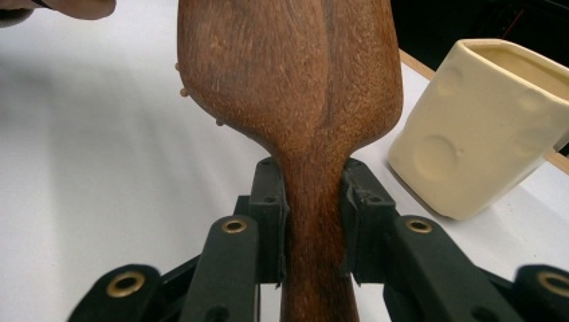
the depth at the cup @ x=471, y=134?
182 mm

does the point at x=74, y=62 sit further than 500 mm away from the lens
nope

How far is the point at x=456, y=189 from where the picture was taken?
199 mm

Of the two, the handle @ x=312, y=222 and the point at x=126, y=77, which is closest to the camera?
the handle @ x=312, y=222

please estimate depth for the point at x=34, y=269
139 mm

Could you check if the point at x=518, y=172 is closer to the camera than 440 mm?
yep

